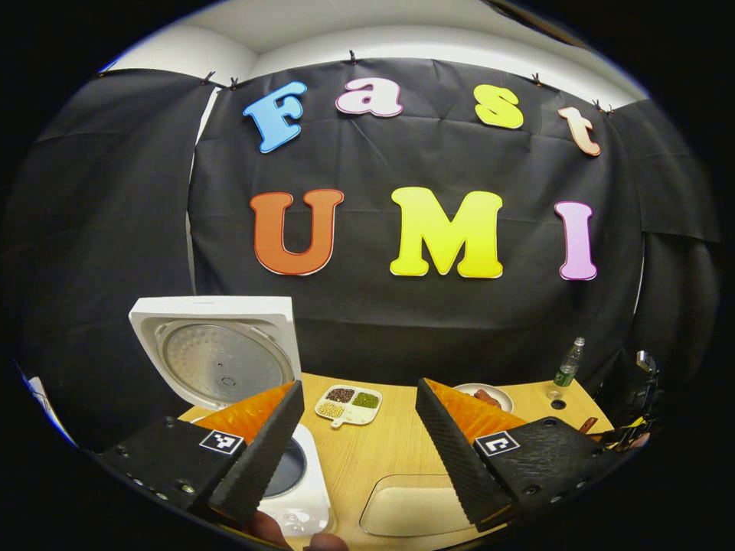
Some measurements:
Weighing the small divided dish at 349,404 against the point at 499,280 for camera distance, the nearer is the small divided dish at 349,404.
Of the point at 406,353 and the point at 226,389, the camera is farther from the point at 406,353.
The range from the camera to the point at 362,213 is 71.0 cm.
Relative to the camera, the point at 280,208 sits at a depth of 71.6 cm.
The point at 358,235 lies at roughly 71.8 cm from the camera.
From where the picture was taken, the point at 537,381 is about 64.3 cm away.
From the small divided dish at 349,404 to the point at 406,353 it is 26.3 cm.
